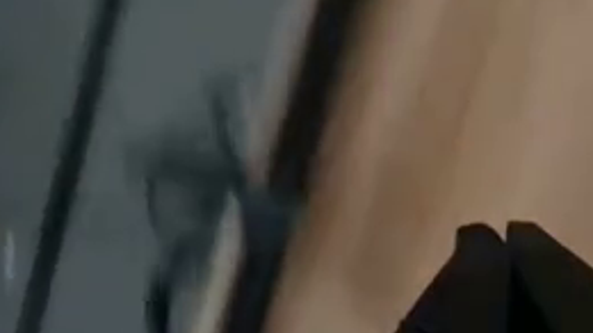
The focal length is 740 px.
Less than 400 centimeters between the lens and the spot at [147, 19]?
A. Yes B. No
A.
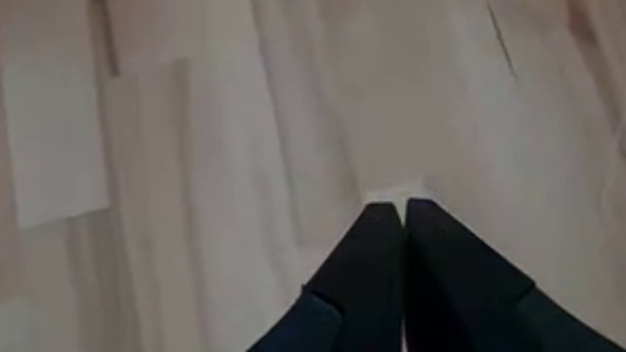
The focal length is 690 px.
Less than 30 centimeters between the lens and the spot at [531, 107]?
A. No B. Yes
B.
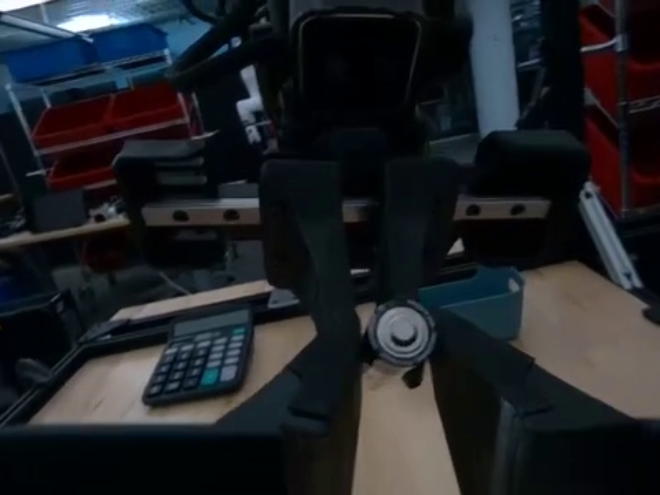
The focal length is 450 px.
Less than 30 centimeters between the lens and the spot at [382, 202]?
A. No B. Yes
B.
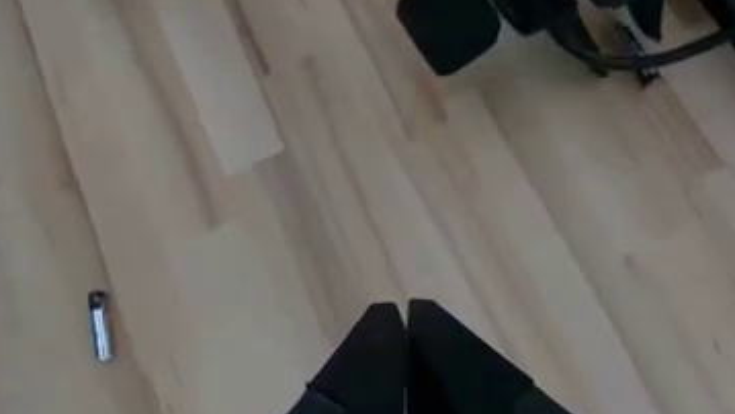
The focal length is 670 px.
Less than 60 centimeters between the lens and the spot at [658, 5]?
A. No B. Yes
B.
